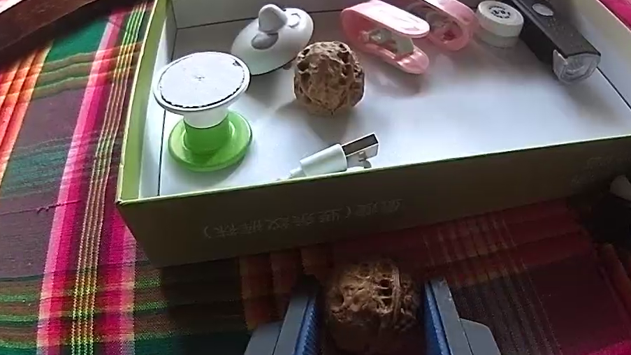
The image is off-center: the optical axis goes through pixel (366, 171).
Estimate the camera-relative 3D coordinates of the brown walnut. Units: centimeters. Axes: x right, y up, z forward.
(0.0, -3.3, 10.4)

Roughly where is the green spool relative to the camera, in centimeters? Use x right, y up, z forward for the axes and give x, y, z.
(-5.5, 2.1, 13.8)

